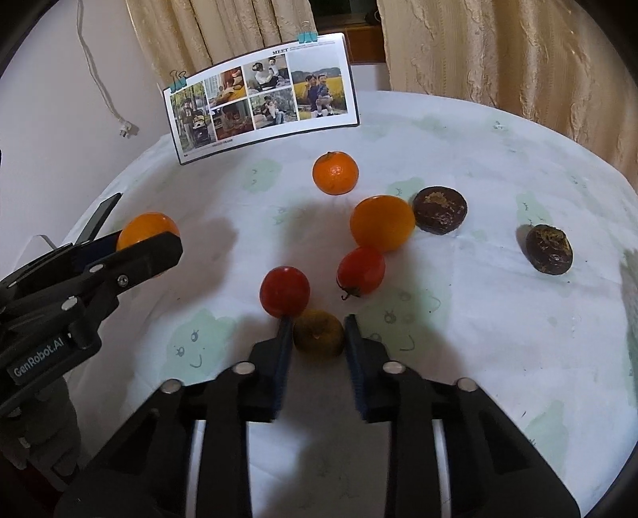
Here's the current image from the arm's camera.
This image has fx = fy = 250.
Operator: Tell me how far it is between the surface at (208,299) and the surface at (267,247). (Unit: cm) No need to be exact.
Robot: ~6 centimetres.
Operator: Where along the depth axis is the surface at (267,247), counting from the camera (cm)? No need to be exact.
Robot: ~18 centimetres.
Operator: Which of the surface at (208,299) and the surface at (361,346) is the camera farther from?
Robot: The surface at (208,299).
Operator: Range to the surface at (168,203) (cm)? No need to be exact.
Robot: ~27 centimetres.
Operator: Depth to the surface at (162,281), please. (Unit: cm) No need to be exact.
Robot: ~18 centimetres.
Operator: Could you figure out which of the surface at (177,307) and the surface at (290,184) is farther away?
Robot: The surface at (290,184).
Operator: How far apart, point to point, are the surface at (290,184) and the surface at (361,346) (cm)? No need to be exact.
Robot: ~18 centimetres.
